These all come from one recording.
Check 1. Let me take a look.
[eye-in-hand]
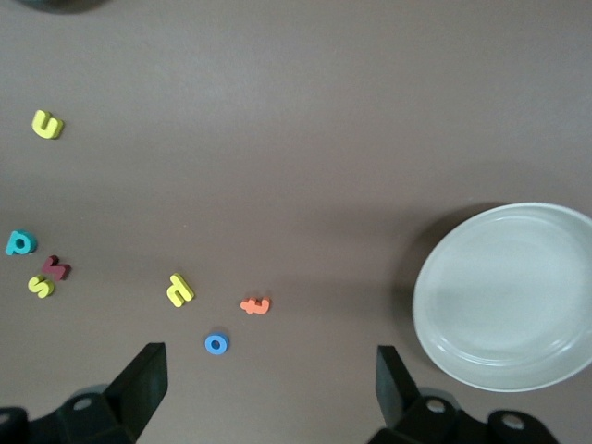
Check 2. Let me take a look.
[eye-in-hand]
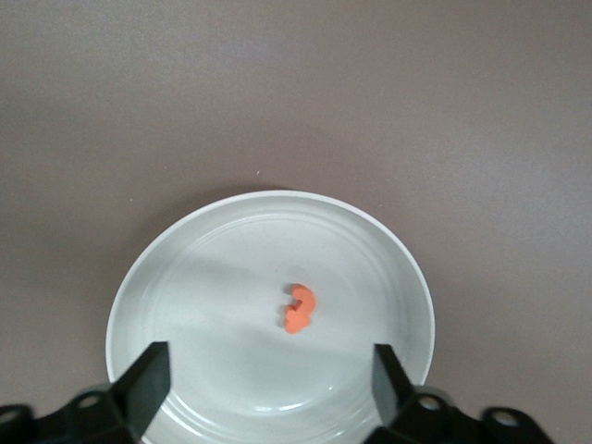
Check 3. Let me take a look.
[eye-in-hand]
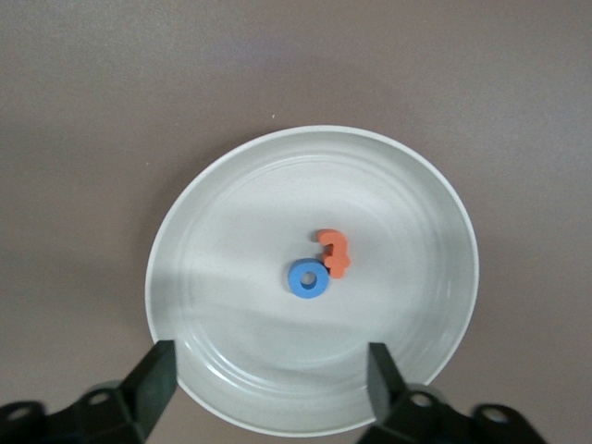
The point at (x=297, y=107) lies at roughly 8 in from the camera.
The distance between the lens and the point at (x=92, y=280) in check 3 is 9 in.
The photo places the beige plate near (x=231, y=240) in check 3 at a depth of 8 in.
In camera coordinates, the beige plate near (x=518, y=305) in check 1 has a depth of 14 in.
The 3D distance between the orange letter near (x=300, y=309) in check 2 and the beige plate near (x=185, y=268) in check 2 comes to 3 in.
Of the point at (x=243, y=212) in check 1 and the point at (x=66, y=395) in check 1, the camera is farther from the point at (x=66, y=395) in check 1.
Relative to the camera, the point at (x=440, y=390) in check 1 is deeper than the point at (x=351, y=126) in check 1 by 2 in.
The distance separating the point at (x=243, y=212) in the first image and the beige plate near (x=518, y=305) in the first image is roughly 12 in.
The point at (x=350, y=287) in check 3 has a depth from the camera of 9 in.
